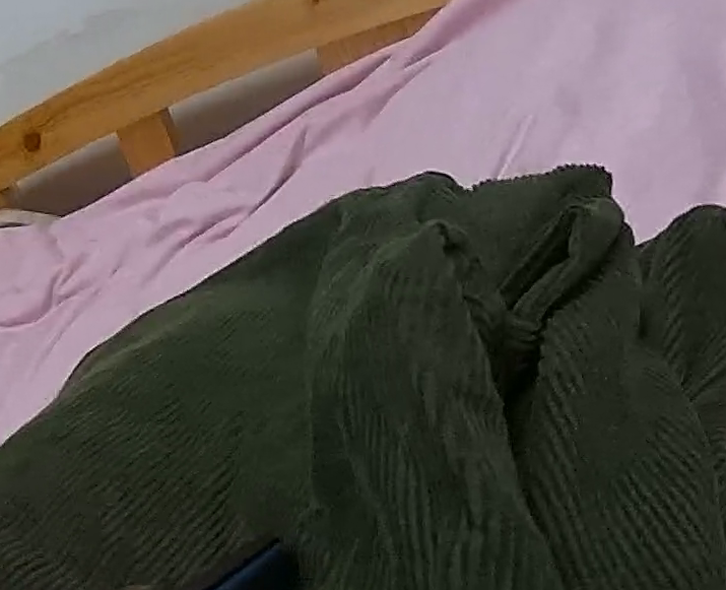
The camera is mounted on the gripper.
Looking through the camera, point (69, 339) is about 51.4 centimetres away.
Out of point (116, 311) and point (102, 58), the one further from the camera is point (102, 58).
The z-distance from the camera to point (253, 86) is 62.6 centimetres.
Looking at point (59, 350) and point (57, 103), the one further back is point (57, 103).
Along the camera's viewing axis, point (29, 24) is 68.8 centimetres out.
